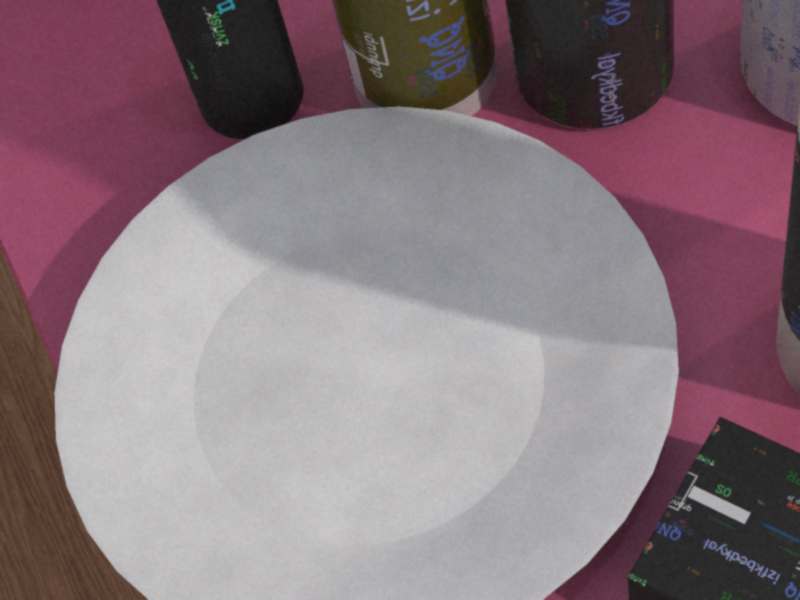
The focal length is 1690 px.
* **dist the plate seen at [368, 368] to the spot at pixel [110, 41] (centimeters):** 24.0
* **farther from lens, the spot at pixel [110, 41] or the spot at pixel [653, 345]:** spot at pixel [110, 41]
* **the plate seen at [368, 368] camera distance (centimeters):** 72.4
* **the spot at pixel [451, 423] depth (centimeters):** 70.5
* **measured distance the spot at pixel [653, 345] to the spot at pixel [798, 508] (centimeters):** 9.4
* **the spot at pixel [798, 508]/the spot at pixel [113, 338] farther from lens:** spot at pixel [113, 338]
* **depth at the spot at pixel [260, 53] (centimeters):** 75.8
